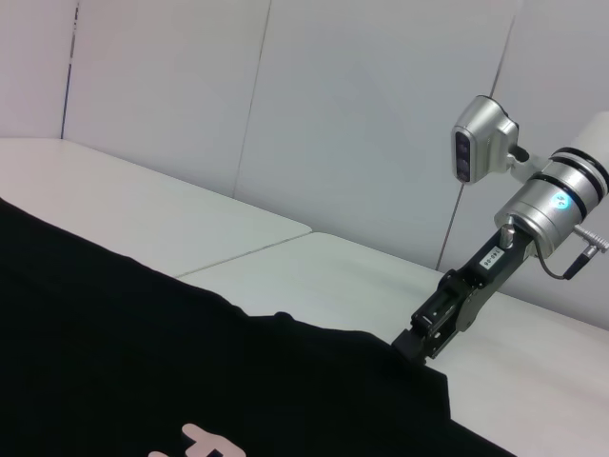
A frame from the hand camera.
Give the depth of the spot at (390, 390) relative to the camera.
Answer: 453 mm
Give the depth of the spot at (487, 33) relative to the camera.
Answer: 764 mm
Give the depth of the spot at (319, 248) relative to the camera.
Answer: 817 mm
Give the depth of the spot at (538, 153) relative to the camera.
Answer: 766 mm
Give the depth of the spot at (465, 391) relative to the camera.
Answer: 502 mm
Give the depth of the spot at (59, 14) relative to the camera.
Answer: 975 mm
